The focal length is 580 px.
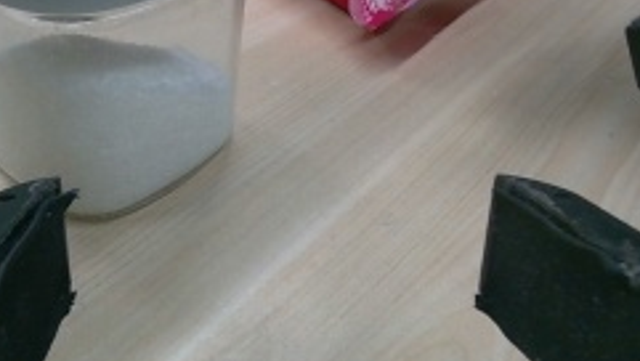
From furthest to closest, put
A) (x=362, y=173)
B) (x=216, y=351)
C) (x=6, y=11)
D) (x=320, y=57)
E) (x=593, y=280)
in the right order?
1. (x=320, y=57)
2. (x=362, y=173)
3. (x=216, y=351)
4. (x=6, y=11)
5. (x=593, y=280)

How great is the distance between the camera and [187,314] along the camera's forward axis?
0.146 meters

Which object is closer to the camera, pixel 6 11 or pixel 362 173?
pixel 6 11

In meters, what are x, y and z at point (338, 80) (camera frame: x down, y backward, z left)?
(-0.040, -0.233, -0.006)

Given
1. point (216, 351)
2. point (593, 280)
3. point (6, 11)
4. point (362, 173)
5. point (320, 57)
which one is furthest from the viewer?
point (320, 57)

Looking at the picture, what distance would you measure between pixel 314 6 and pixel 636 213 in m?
0.156

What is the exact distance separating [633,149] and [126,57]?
18.9cm

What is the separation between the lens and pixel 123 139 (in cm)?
14.4

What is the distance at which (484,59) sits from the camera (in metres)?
0.262

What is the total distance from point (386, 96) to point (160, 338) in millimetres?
133

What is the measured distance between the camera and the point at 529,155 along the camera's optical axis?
219 millimetres

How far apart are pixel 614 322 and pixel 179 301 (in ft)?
0.352

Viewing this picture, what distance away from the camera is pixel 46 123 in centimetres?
13.6

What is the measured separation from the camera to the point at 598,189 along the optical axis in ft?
0.693

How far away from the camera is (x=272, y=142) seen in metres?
0.199

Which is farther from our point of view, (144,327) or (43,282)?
(144,327)

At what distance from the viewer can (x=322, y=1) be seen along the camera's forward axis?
0.279 meters

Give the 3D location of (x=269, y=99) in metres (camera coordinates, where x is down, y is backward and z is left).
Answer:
(-0.030, -0.216, 0.020)

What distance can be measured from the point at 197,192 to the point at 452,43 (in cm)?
14.8

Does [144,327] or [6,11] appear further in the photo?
[144,327]

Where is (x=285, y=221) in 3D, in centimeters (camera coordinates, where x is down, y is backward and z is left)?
(1.2, -17.4, 1.1)

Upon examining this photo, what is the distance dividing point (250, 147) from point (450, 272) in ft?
0.244

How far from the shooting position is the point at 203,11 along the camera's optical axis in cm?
14.0
